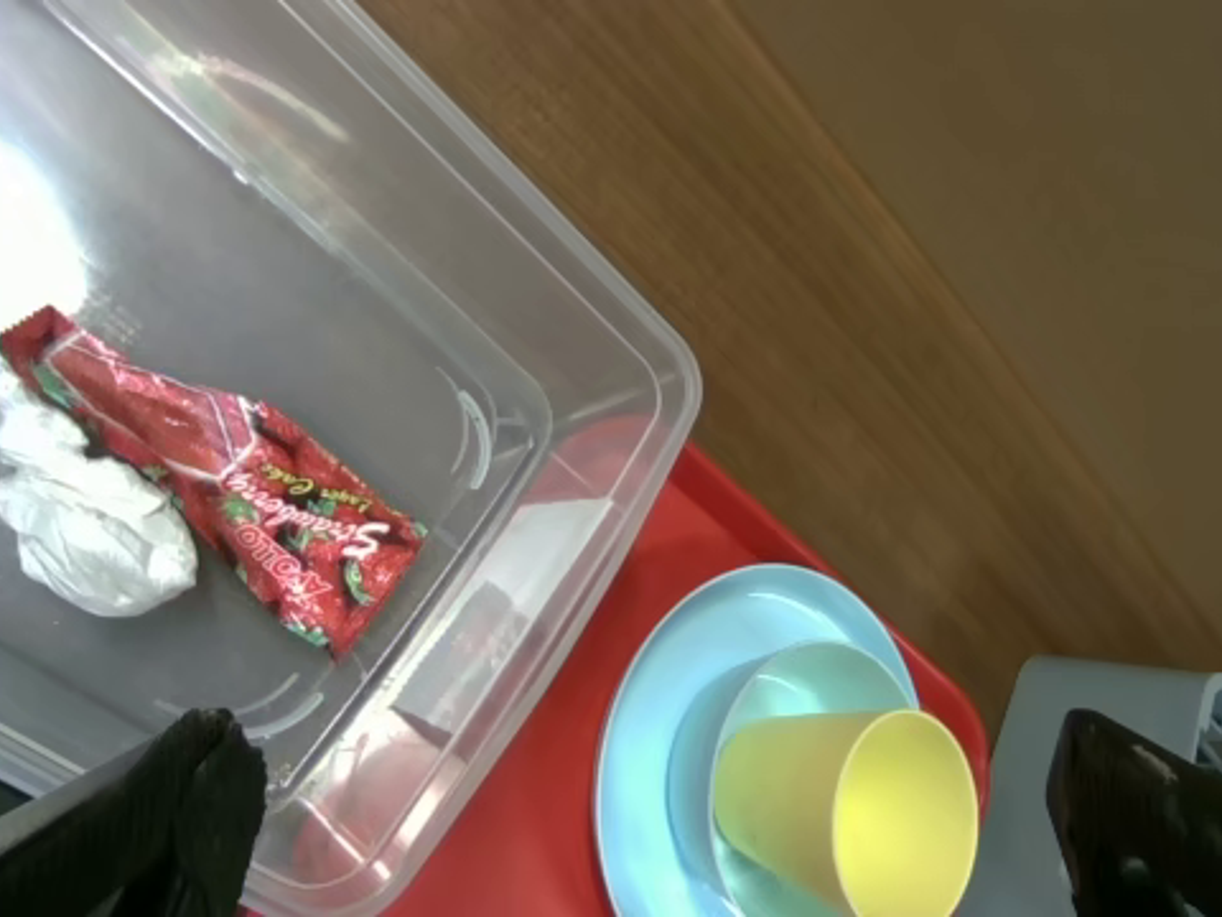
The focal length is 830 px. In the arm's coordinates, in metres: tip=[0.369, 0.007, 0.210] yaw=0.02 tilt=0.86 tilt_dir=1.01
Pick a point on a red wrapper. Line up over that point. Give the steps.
Red wrapper: pixel (220, 472)
Where the gripper would land: (295, 686)
Offset right in the image ~ -0.032 m
Offset up in the image ~ 0.067 m
Image right, in the arm's axes = (cos(yaw), sin(yaw)) = (cos(0.02), sin(0.02)) = (1.000, 0.020)
Image up, in the arm's axes = (-sin(yaw), cos(yaw)) = (-0.020, 1.000)
Move = offset right * image right + offset up * image up = -0.032 * (1.000, 0.020) + 0.067 * (-0.020, 1.000) = (-0.033, 0.066) m
Goal = tip + move = (0.369, 0.007) + (-0.033, 0.066) = (0.336, 0.073) m
Length of the move = sqrt((-0.033)**2 + 0.066**2) = 0.074 m
Already lined up (within 0.02 m)? 0.074 >= 0.02, so no
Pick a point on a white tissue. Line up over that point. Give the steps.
White tissue: pixel (82, 523)
Where the gripper would land: (295, 686)
Offset right in the image ~ -0.065 m
Offset up in the image ~ 0.045 m
Image right, in the arm's axes = (cos(yaw), sin(yaw)) = (cos(0.02), sin(0.02)) = (1.000, 0.020)
Image up, in the arm's axes = (-sin(yaw), cos(yaw)) = (-0.020, 1.000)
Move = offset right * image right + offset up * image up = -0.065 * (1.000, 0.020) + 0.045 * (-0.020, 1.000) = (-0.066, 0.044) m
Goal = tip + move = (0.369, 0.007) + (-0.066, 0.044) = (0.303, 0.051) m
Length of the move = sqrt((-0.066)**2 + 0.044**2) = 0.079 m
Already lined up (within 0.02 m)? 0.079 >= 0.02, so no
